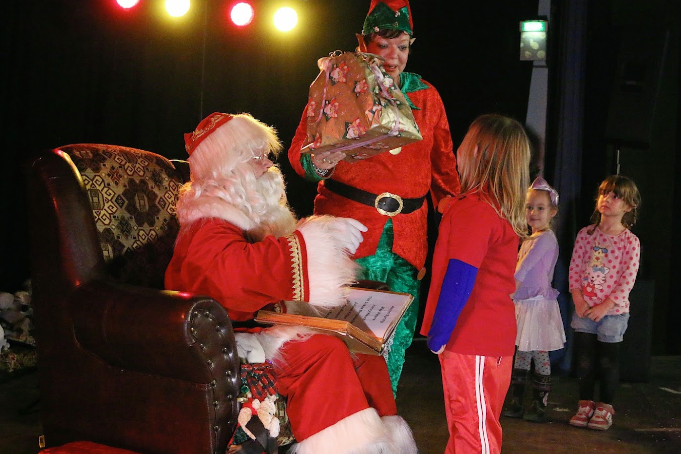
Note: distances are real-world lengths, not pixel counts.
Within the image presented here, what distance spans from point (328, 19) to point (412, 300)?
2.82 metres

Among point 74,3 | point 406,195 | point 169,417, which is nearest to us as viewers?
point 169,417

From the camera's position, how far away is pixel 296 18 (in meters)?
4.58

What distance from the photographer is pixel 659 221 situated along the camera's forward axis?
499 cm

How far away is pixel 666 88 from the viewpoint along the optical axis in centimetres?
509

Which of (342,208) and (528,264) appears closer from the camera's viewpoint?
(342,208)

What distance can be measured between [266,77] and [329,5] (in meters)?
0.64

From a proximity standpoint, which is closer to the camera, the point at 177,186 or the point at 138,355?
the point at 138,355

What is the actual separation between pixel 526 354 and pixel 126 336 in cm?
219

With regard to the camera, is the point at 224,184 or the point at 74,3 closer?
the point at 224,184

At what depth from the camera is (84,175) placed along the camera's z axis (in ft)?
7.39

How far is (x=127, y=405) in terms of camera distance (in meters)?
2.00

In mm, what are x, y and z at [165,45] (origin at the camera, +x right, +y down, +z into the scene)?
(-1143, -1186, 4570)

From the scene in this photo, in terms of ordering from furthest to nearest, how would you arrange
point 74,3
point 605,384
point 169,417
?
point 74,3 > point 605,384 > point 169,417

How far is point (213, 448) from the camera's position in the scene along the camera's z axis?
6.06 ft

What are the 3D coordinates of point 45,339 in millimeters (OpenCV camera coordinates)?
(-912, 347, 2158)

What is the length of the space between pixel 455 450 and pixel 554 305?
5.05 feet

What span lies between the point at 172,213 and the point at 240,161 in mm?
494

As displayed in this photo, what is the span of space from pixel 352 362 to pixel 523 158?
0.84m

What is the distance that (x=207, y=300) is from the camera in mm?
1877

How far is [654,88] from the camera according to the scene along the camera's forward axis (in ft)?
14.4

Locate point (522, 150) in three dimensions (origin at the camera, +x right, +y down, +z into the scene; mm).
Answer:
(575, -241, 2192)

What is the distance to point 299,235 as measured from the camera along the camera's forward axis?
2063 millimetres
